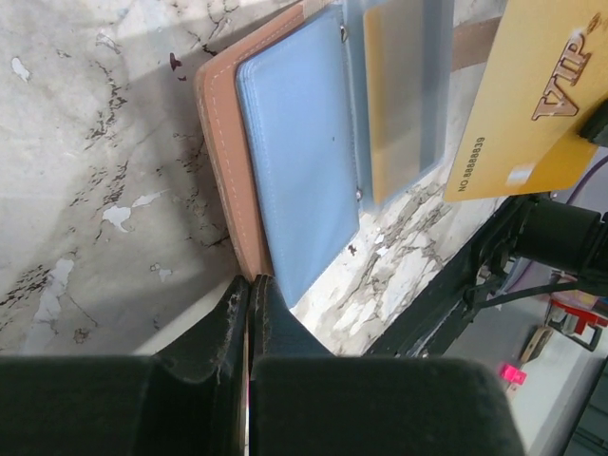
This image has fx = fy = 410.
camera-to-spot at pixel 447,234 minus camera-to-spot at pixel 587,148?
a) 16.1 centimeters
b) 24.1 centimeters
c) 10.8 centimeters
a
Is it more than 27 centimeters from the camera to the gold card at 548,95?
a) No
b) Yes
a
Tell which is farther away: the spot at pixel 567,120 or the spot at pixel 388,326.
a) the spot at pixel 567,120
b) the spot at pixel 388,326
b
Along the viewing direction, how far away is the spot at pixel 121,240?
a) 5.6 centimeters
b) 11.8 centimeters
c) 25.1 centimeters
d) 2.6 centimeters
b
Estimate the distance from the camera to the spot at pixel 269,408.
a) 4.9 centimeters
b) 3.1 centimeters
b
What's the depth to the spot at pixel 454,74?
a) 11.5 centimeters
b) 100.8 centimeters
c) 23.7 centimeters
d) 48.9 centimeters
c
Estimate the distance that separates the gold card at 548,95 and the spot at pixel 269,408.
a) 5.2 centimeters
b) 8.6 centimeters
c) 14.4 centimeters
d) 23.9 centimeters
c
